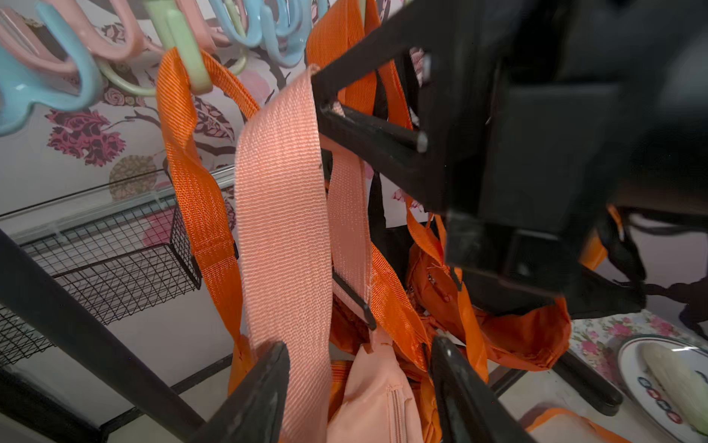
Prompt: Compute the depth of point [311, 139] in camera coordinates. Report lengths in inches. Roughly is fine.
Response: Somewhere near 4in.

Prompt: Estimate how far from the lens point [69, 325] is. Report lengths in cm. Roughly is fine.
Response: Estimated at 16cm.

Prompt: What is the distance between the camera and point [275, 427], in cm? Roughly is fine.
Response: It's roughly 9cm from the lens.

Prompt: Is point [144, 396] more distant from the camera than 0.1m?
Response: yes

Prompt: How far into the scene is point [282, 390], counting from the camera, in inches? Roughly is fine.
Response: That's 4in.

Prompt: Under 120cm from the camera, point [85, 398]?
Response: yes

